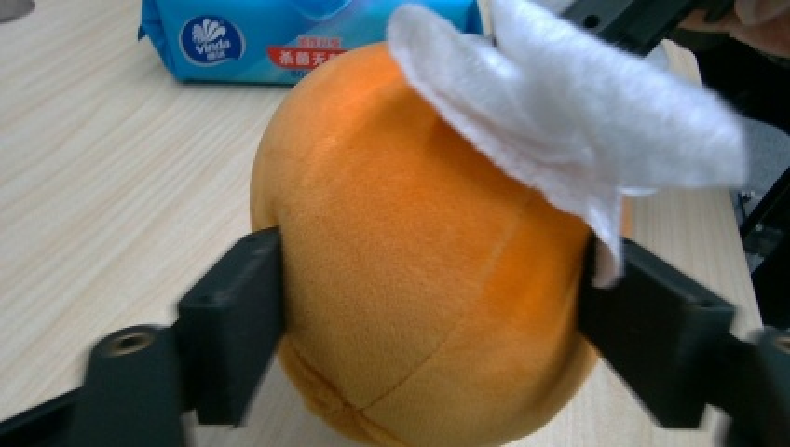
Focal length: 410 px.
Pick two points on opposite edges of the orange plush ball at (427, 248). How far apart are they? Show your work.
Real size: about 6.1 cm
Endpoints: (301, 389), (497, 170)
Apparent size = sqrt((497 - 301)^2 + (389 - 170)^2) = 294 px
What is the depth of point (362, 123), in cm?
8.0
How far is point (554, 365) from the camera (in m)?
0.081
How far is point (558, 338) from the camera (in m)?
0.081
